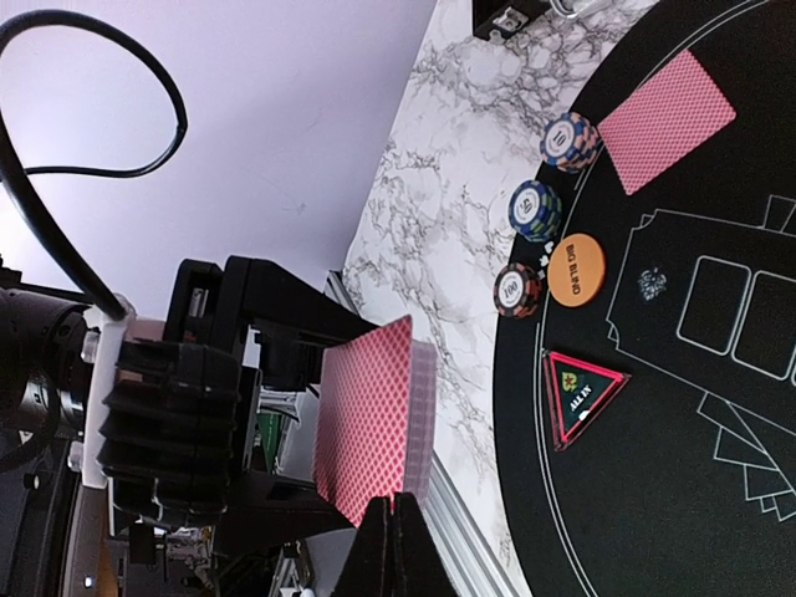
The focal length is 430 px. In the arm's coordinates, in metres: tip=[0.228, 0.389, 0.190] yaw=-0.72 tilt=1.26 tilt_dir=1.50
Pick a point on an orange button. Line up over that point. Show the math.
Orange button: pixel (576, 270)
Going straight down, the gripper lands at: (696, 456)
Error right in the picture ~ -0.057 m
Error up in the picture ~ 0.128 m
Picture right, in the arm's axes = (cos(yaw), sin(yaw)) = (cos(-0.72), sin(-0.72)) = (0.752, -0.659)
Picture up, in the arm's axes = (-sin(yaw), cos(yaw)) = (0.659, 0.752)
Move = error right * picture right + error up * picture up = -0.057 * (0.752, -0.659) + 0.128 * (0.659, 0.752) = (0.041, 0.134) m
Target = tip + move = (0.228, 0.389) + (0.041, 0.134) = (0.269, 0.523) m
Length of the move = sqrt(0.041**2 + 0.134**2) = 0.140 m
Lined up to begin with (within 0.02 m)? 0.140 >= 0.02, so no
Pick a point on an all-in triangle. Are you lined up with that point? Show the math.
All-in triangle: pixel (581, 388)
Going straight down, the gripper lands at: (696, 456)
Error right in the picture ~ -0.069 m
Error up in the picture ~ 0.053 m
Picture right, in the arm's axes = (cos(yaw), sin(yaw)) = (cos(-0.72), sin(-0.72)) = (0.752, -0.659)
Picture up, in the arm's axes = (-sin(yaw), cos(yaw)) = (0.659, 0.752)
Move = error right * picture right + error up * picture up = -0.069 * (0.752, -0.659) + 0.053 * (0.659, 0.752) = (-0.017, 0.085) m
Target = tip + move = (0.228, 0.389) + (-0.017, 0.085) = (0.211, 0.474) m
Length of the move = sqrt((-0.017)**2 + 0.085**2) = 0.087 m
Lined up (within 0.02 m)? 0.087 >= 0.02, so no
